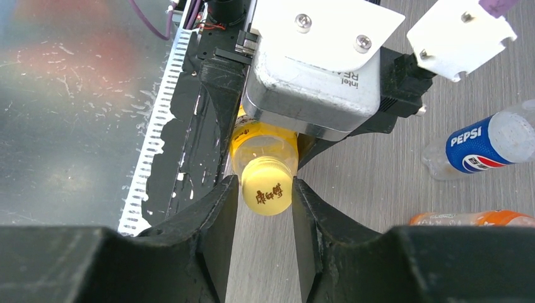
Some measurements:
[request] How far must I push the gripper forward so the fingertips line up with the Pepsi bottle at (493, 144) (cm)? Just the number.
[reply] 11.8
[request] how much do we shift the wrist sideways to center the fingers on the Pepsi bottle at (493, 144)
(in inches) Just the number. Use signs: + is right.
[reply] +10.0
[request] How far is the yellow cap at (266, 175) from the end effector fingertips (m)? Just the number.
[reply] 0.005
